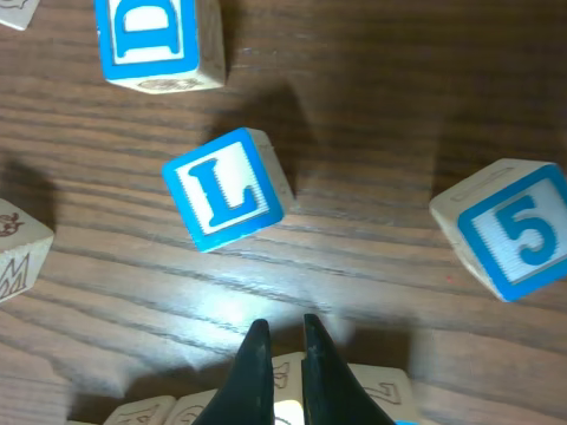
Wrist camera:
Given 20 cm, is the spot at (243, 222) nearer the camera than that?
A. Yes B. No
A. Yes
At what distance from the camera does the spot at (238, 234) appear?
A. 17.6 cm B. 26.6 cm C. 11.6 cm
C. 11.6 cm
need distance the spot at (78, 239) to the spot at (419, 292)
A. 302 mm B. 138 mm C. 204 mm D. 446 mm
B. 138 mm
